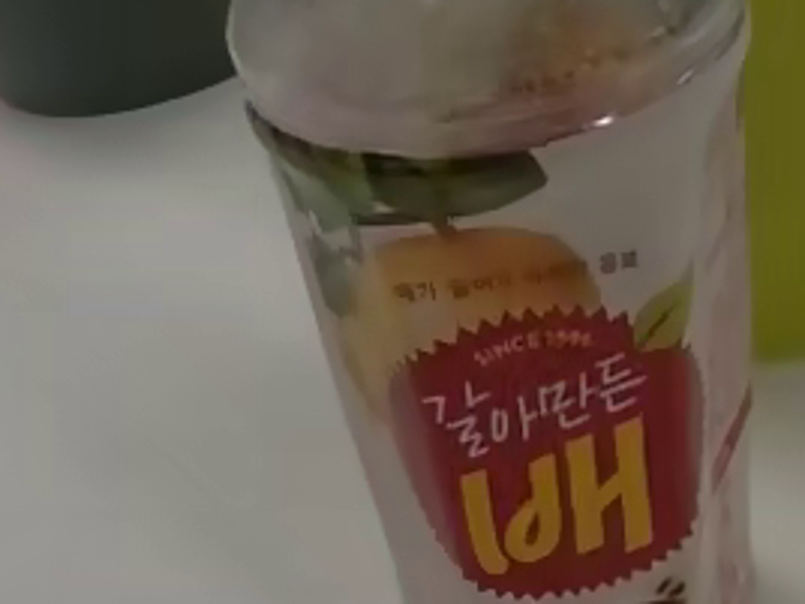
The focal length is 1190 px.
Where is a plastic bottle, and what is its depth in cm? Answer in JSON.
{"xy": [491, 52], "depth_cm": 12.9}
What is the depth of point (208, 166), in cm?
43.5
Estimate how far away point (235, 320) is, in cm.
35.9
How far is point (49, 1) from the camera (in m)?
0.451
